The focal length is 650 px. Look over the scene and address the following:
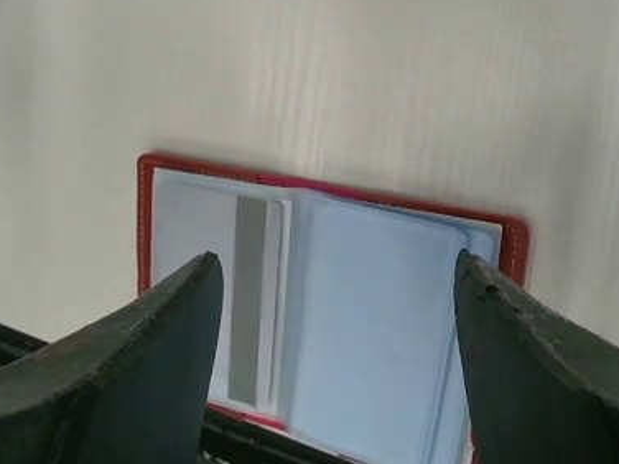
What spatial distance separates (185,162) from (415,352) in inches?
4.63

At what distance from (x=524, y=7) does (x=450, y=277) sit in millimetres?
91

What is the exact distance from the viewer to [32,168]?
12.08 inches

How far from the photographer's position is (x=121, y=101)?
0.27 m

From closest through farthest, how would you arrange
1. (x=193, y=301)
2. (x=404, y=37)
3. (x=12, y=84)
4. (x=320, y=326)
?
1. (x=193, y=301)
2. (x=404, y=37)
3. (x=320, y=326)
4. (x=12, y=84)

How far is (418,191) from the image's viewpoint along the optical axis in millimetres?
221

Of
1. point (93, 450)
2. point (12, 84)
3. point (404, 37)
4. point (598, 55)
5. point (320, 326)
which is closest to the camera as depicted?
point (93, 450)

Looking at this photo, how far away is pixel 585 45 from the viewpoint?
0.19 m

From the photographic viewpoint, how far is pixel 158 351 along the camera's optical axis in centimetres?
10.0

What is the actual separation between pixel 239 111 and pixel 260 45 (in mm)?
27

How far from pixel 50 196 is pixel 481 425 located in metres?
0.24

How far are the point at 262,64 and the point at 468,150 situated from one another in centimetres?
8.4

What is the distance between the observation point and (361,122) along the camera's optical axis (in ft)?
0.74

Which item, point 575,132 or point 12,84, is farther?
point 12,84

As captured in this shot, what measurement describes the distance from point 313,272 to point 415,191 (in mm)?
49

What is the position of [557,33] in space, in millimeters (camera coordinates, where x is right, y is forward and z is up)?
(76, 189, 61)

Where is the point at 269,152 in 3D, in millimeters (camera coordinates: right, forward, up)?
(-15, 246, 31)

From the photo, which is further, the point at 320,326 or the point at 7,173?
the point at 7,173

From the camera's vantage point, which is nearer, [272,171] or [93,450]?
[93,450]

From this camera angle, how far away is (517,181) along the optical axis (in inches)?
8.04

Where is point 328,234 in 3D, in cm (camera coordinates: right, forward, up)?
(0.7, 23.6, -0.1)

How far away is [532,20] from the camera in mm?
191

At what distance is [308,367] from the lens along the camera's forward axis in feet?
0.82
